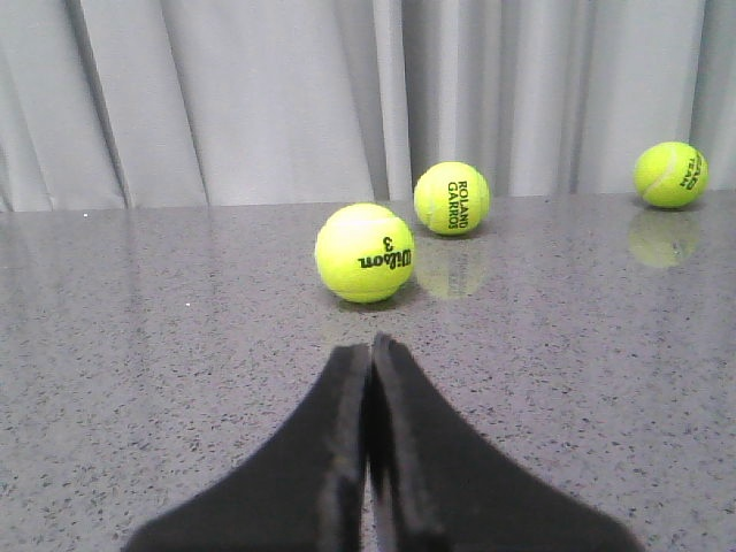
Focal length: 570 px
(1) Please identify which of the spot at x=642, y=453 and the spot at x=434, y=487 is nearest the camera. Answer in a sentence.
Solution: It's the spot at x=434, y=487.
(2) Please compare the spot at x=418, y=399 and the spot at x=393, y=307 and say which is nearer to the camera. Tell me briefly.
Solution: Should be the spot at x=418, y=399.
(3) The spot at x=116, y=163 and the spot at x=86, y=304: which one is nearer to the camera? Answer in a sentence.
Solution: Pretty sure it's the spot at x=86, y=304.
